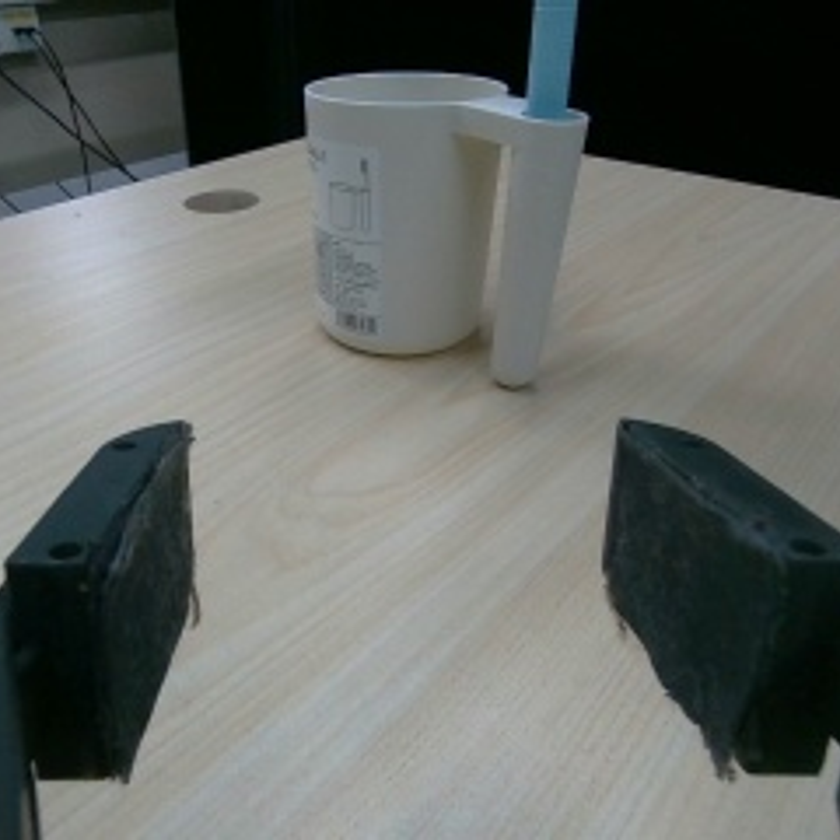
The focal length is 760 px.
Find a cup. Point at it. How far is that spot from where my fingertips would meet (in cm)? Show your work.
Where the fingertips would meet: at (407, 470), depth ≈ 11.4 cm
Cup: at (411, 131), depth ≈ 25.3 cm
Forward = object depth - fingertip depth = 25.3 - 11.4 = 13.9 cm
Right of the fingertips ≈ 1.3 cm
Down from the fingertips ≈ -10.4 cm
Distance = √(forward² + right² + down²) = √(13.9² + 1.3² + (-10.4)²) = 17.4 cm
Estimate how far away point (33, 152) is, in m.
1.481
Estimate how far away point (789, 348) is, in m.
0.314
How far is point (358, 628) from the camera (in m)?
0.190
